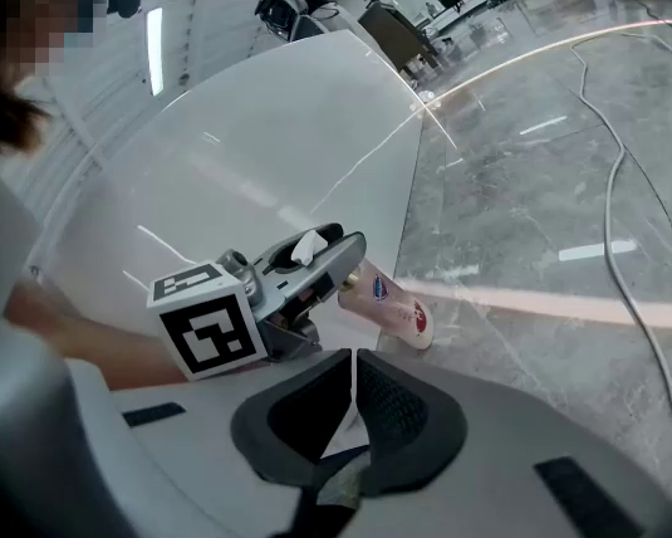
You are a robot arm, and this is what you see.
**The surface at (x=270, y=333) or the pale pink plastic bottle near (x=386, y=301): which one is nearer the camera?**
the surface at (x=270, y=333)

